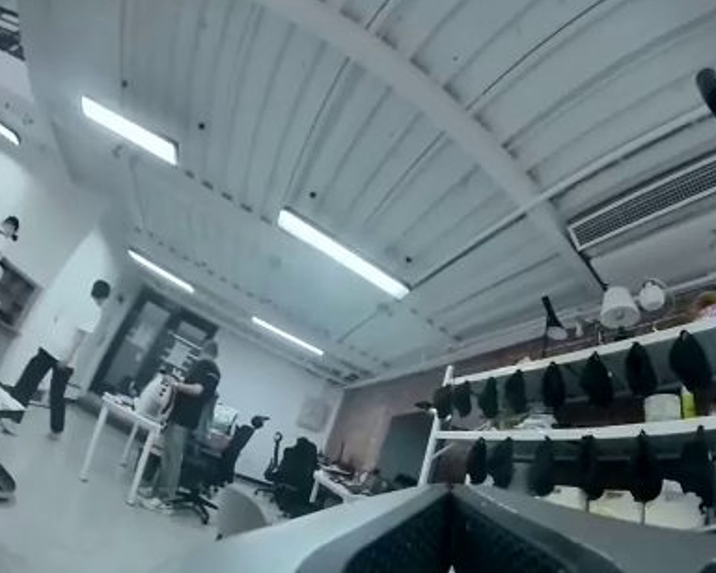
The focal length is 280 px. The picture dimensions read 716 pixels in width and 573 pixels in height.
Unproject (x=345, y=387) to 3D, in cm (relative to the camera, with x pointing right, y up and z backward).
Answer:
(-32.4, -211.5, -586.2)

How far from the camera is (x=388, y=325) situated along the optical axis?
3975 mm

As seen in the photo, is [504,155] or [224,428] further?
[224,428]

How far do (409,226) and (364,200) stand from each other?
433 mm

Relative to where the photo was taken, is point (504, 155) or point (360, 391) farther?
point (360, 391)

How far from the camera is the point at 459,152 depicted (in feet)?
5.728

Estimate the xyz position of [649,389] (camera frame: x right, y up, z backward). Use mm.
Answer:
(1136, -365, -669)

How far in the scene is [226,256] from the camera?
161.18 inches

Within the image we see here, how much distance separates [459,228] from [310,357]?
4.100 meters

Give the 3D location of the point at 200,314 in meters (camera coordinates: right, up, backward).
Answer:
(-3.201, -0.456, -5.718)

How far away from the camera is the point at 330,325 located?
15.349 feet

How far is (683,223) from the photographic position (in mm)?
944

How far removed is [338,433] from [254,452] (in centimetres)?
168.0

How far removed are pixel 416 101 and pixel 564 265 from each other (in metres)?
1.701

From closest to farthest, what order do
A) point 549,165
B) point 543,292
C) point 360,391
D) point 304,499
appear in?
point 549,165 → point 543,292 → point 304,499 → point 360,391

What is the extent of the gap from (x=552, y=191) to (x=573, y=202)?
35.0 cm

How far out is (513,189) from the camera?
1537mm

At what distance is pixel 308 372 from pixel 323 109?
4.932m

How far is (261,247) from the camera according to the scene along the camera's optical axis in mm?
3572

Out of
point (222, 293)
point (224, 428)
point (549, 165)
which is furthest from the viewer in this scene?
point (222, 293)

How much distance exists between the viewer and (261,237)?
10.281ft

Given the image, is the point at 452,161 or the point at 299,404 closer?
the point at 452,161

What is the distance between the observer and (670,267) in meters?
1.128
